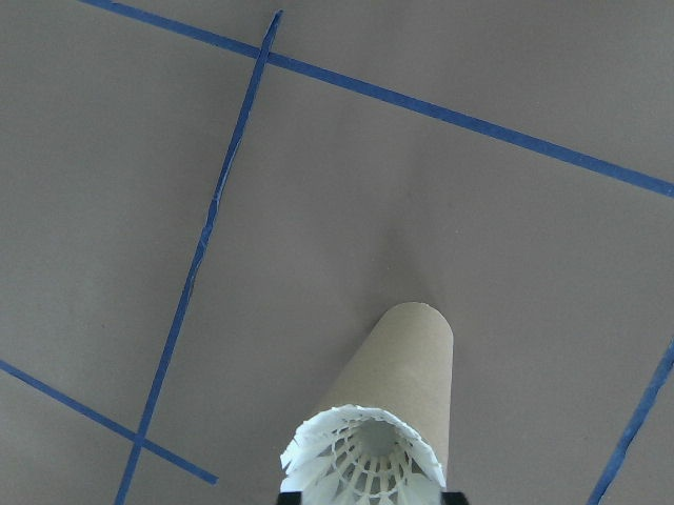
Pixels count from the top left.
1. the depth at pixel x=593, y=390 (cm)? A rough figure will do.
39 centimeters.
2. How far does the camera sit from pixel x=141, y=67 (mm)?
468 millimeters.
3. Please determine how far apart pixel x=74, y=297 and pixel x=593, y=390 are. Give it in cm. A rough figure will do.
49 centimeters.
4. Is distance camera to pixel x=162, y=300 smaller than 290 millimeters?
No.
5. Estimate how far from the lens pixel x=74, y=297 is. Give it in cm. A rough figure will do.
51 centimeters.
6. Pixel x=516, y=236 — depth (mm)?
397 millimeters.
